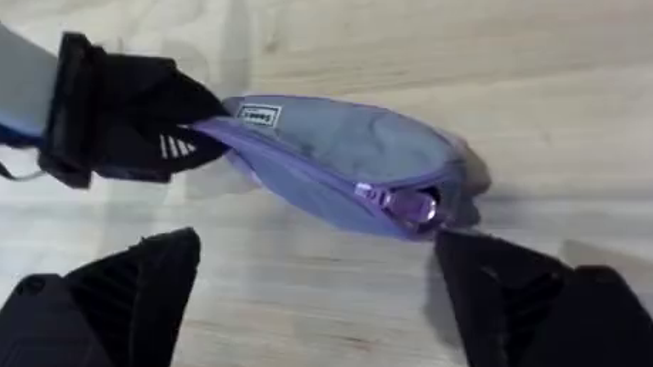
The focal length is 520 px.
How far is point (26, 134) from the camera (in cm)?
35.4
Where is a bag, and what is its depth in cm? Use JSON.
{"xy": [359, 165], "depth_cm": 34.7}
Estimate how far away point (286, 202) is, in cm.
45.4
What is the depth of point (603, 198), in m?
0.336
